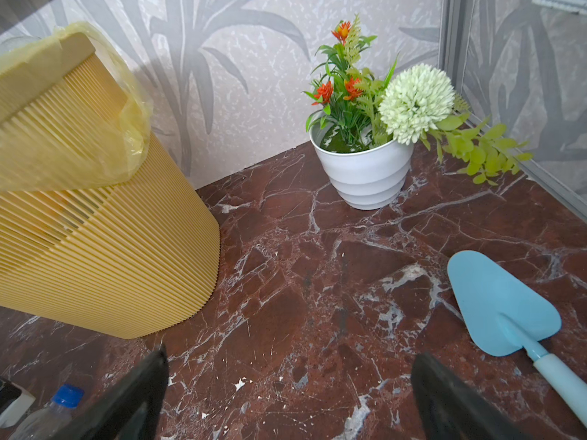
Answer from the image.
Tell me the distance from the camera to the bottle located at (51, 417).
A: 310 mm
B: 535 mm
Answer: A
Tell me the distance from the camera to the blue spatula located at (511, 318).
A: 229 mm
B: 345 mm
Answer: A
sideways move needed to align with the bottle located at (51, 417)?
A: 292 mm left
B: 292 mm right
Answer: A
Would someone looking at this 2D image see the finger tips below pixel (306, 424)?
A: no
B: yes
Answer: A
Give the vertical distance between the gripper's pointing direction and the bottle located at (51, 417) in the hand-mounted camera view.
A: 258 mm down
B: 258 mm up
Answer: A
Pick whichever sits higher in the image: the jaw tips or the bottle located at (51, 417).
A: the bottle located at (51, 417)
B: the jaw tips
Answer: B
